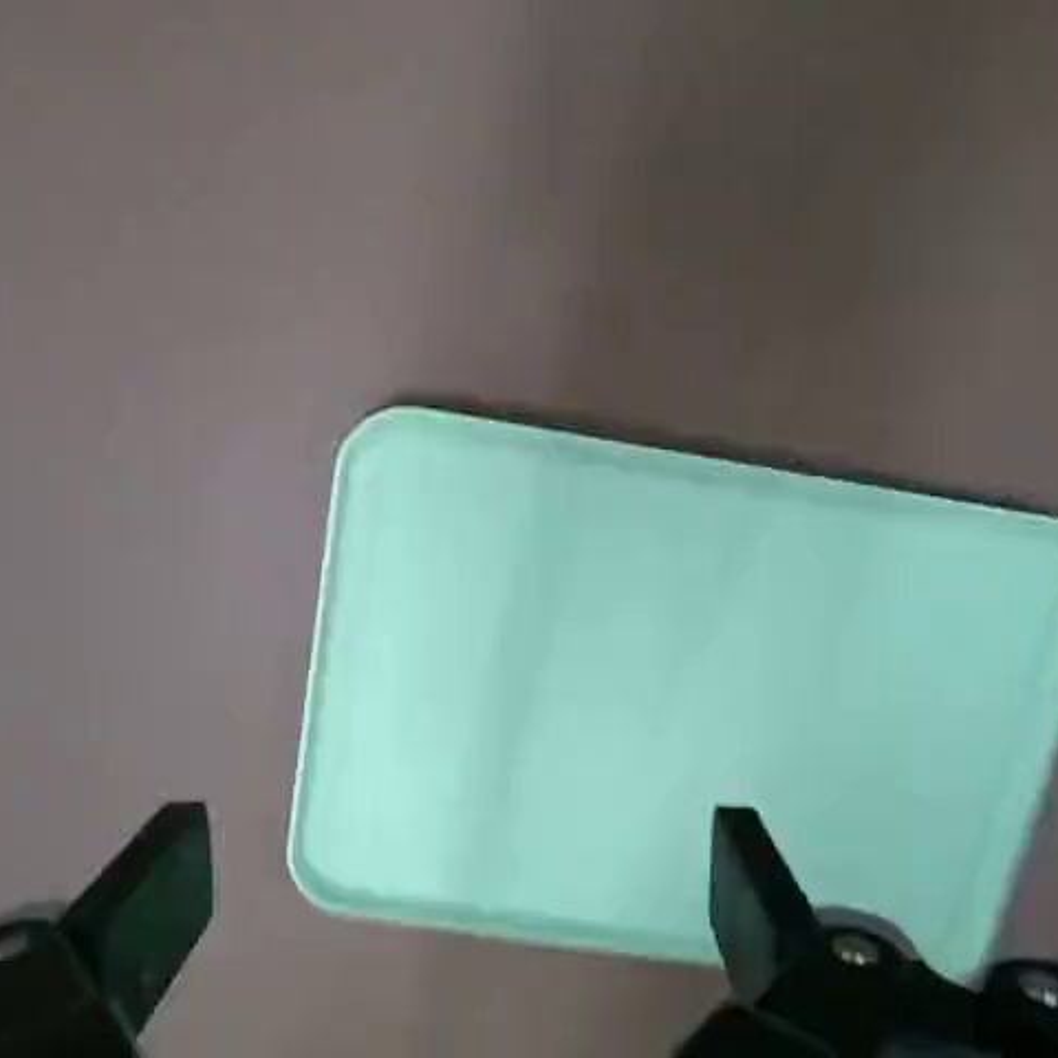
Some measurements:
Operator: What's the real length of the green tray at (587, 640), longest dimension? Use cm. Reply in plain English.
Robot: Tip to tip, the green tray at (587, 640) measures about 38.6 cm.
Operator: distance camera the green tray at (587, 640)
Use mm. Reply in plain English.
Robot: The green tray at (587, 640) lies at roughly 426 mm from the camera.
